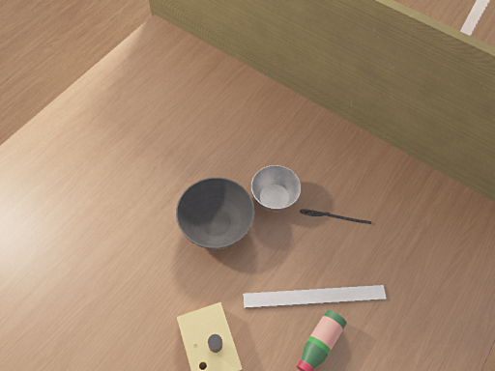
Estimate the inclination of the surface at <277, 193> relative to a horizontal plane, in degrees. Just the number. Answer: 0
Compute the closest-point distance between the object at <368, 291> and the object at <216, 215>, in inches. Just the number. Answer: 3.8
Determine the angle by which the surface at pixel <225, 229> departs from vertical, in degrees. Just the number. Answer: 87
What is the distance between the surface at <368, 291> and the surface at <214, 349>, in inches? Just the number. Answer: 13.3
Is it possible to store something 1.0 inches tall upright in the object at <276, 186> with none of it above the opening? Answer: Yes
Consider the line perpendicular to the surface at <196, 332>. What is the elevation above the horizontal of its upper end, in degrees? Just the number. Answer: 90
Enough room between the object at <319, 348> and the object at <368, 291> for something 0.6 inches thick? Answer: Yes
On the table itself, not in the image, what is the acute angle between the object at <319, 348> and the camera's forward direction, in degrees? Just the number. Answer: 33
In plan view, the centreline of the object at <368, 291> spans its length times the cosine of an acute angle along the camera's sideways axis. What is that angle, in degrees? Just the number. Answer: 4
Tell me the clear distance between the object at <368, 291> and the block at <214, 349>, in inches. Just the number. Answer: 1.7
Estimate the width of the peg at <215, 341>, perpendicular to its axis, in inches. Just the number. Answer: 1.0
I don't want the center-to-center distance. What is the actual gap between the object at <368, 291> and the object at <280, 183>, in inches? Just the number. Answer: 6.6
